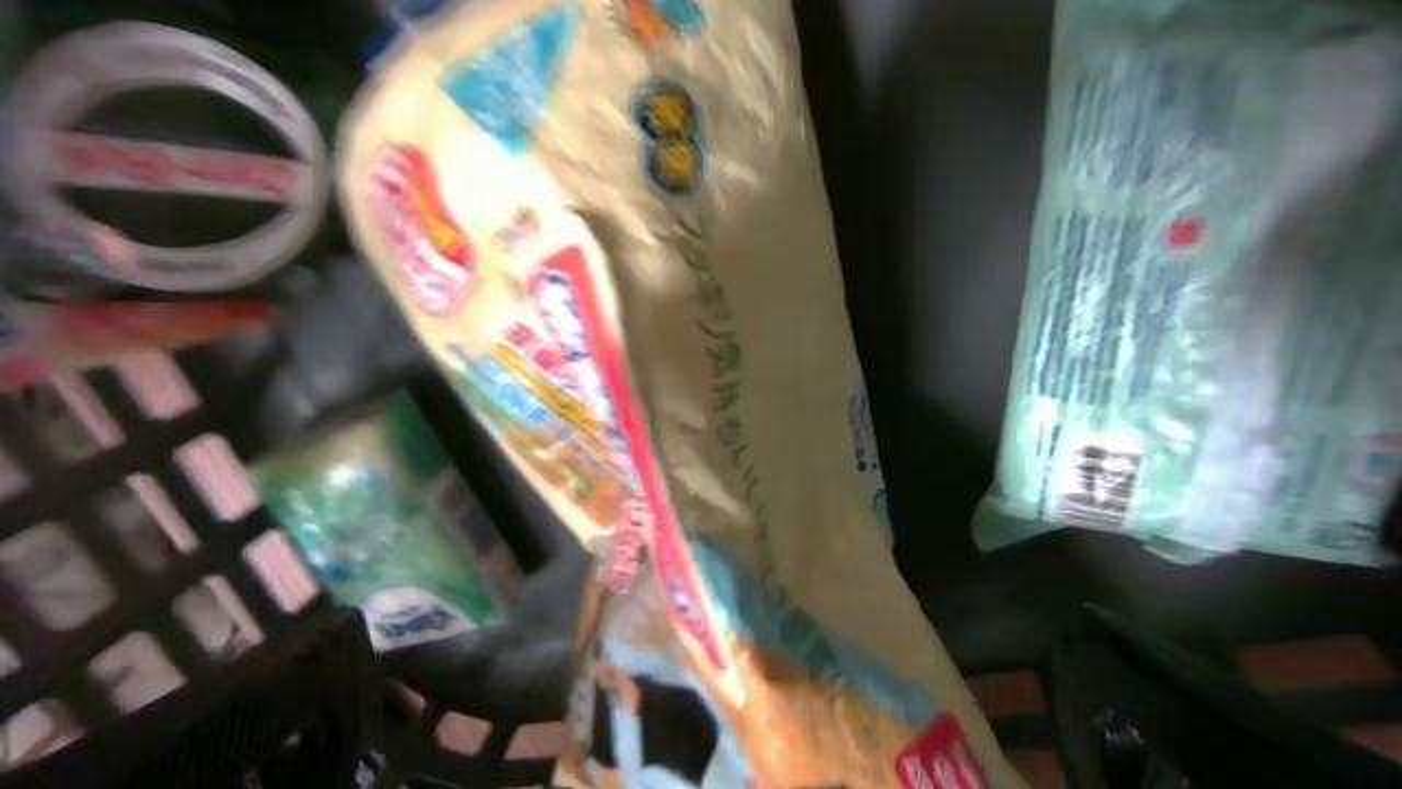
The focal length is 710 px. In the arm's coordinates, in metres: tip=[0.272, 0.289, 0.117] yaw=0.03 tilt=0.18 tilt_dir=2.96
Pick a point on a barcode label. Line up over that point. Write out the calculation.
Barcode label: at (1107, 476)
Going straight down, the gripper lands at: (736, 510)
Gap right in the image: about 0.076 m
Gap up in the image: about -0.008 m (measured parallel to the ground, though from here the point appears above the landing spot)
Image right, in the arm's axes = (cos(yaw), sin(yaw)) = (cos(0.03), sin(0.03)) = (1.000, 0.030)
Image up, in the arm's axes = (-sin(yaw), cos(yaw)) = (-0.030, 1.000)
Move = gap right * image right + gap up * image up = 0.076 * (1.000, 0.030) + (-0.008) * (-0.030, 1.000) = (0.076, -0.006) m
Goal = tip + move = (0.272, 0.289) + (0.076, -0.006) = (0.348, 0.283) m
Length of the move = sqrt(0.076^2 + (-0.006)^2) = 0.076 m
Lined up to begin with (within 0.02 m)? 0.076 >= 0.02, so no
